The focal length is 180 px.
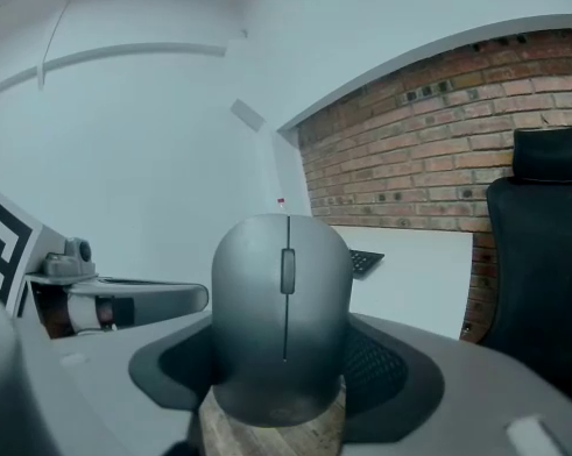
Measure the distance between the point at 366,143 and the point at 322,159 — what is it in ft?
0.98

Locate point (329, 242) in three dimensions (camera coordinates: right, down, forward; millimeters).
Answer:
(19, 6, 75)

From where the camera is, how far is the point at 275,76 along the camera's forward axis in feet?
2.88

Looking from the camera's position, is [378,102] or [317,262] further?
[378,102]

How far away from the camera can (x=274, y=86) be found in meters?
0.91

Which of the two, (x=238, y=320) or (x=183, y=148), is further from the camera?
(x=183, y=148)

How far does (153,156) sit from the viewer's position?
74.2 cm

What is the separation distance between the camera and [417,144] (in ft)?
1.91

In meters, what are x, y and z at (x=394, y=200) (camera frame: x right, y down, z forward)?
(0.493, -0.126, 0.729)

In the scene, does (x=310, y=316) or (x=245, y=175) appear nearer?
(x=310, y=316)

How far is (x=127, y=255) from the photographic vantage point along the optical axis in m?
0.68

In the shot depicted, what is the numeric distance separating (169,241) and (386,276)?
3.044 ft

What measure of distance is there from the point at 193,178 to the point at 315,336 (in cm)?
99.7

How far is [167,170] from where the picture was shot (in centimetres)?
78.7

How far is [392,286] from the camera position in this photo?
1.162 ft

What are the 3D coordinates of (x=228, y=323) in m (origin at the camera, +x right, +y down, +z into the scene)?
(-0.024, 0.041, 0.068)

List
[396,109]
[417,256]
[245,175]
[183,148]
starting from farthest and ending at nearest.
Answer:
[245,175]
[183,148]
[396,109]
[417,256]

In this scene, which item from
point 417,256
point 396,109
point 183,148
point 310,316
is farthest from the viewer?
point 183,148

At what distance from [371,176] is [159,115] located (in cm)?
116.1

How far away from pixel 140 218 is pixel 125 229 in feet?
0.31

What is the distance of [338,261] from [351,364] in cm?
5.1

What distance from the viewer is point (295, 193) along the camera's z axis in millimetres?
1136

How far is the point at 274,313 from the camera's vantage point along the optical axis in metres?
0.07
